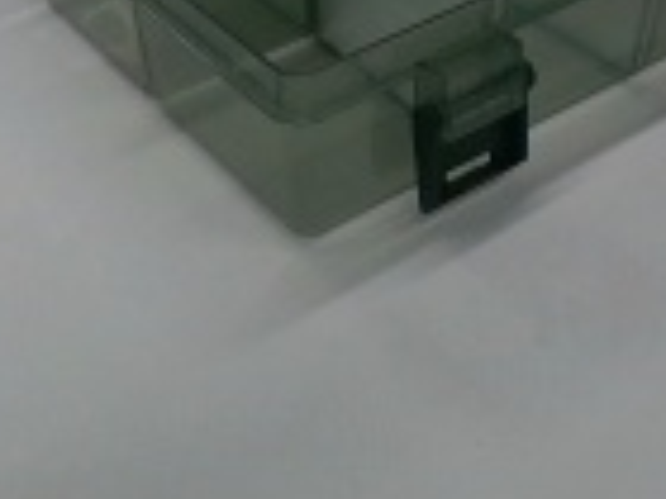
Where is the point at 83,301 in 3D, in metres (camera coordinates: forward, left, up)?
(0.210, 0.051, -0.011)

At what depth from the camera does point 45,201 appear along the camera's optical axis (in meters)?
0.23

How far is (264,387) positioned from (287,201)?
4.2 centimetres

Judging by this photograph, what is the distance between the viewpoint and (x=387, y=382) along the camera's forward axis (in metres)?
0.19

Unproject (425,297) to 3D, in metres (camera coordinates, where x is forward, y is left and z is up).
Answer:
(0.208, -0.018, -0.010)

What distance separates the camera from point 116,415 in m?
0.19

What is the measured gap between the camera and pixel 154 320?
0.20 meters

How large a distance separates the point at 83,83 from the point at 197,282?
0.263ft

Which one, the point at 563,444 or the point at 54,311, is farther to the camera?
the point at 54,311

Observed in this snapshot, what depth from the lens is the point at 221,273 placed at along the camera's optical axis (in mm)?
215

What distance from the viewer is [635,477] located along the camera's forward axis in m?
0.18

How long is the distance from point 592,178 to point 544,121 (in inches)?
0.80

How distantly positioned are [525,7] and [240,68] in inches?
2.27

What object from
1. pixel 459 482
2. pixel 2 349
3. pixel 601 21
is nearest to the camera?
pixel 459 482

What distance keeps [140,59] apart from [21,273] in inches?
2.36

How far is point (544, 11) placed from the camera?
211mm

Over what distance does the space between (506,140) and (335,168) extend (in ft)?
0.12

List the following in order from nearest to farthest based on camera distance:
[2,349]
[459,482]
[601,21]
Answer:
[459,482] → [2,349] → [601,21]

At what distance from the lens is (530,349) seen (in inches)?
7.78

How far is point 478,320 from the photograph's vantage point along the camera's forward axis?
0.667 feet

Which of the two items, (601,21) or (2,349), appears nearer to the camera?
(2,349)

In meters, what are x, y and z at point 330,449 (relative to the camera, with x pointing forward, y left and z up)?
(0.182, 0.000, -0.036)
